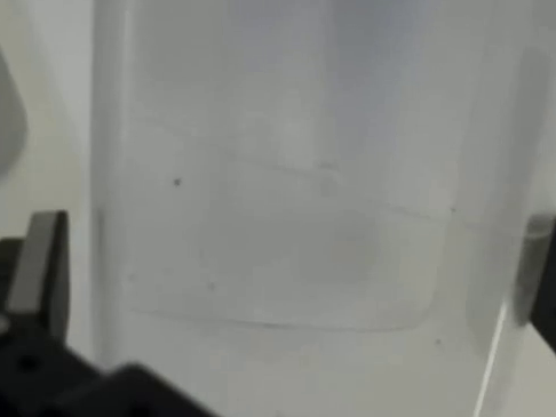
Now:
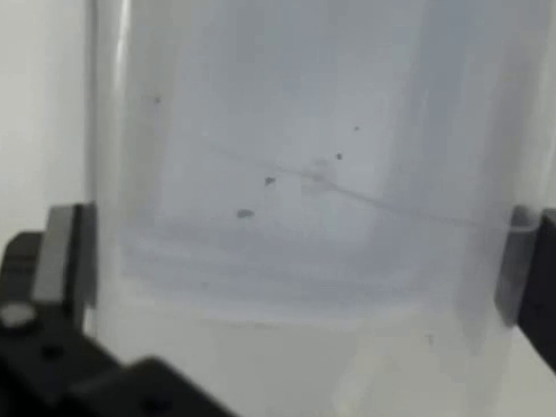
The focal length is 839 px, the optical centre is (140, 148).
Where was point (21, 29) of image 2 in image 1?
out of view
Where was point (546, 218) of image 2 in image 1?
on the gripper
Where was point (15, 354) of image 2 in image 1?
on the gripper
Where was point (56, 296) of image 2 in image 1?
on the gripper
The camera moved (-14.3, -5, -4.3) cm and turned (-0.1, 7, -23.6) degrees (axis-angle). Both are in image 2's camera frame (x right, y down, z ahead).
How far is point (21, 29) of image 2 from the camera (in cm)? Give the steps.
In image 1: out of view, so can't triangulate
Depth ≈ 24.5 cm
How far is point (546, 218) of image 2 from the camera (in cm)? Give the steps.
In image 1: it moves with the camera, so can't triangulate
Depth ≈ 15.1 cm
